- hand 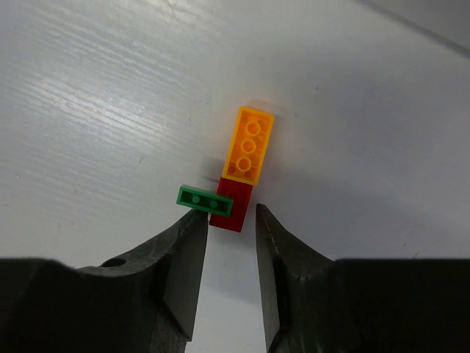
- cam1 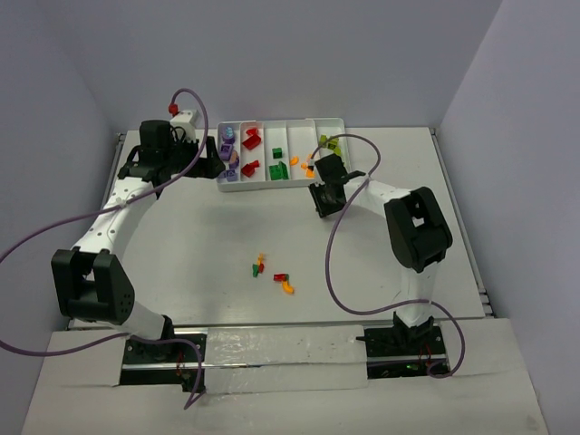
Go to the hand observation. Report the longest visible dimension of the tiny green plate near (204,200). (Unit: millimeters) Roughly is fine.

Probably 25 mm.

